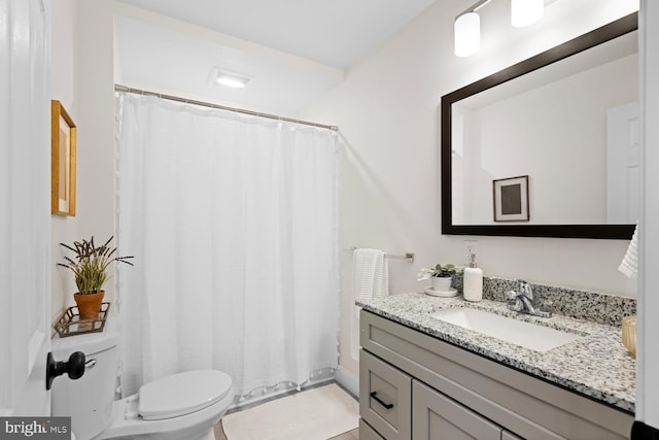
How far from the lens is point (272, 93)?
275 cm

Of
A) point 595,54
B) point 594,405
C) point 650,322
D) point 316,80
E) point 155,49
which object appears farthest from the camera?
point 316,80

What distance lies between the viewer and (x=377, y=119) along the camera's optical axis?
2186 millimetres

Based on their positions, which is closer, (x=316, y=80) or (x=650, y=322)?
(x=650, y=322)

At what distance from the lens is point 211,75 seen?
244 centimetres

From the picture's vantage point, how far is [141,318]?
1830 millimetres

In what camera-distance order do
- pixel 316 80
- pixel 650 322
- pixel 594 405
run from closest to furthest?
pixel 650 322, pixel 594 405, pixel 316 80

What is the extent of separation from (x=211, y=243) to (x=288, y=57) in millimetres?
1406

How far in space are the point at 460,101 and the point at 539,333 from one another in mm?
1106

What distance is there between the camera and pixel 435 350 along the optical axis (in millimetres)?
1066

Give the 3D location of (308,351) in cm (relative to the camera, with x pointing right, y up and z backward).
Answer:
(-15, -96, -236)

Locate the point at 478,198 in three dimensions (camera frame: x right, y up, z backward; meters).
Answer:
(0.71, 0.10, -1.54)

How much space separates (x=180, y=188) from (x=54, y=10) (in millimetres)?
946

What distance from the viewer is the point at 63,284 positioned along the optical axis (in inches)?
56.7

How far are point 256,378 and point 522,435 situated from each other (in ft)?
5.76

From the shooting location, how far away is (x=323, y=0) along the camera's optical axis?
1.77 m

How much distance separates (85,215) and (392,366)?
5.53ft

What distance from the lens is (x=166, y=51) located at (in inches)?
82.8

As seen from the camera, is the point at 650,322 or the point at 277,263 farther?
the point at 277,263

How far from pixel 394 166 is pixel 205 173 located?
1.19 metres

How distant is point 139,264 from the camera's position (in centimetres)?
182

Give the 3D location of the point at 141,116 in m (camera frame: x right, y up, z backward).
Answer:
(-1.08, 0.59, -1.85)

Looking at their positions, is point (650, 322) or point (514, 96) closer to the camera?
point (650, 322)
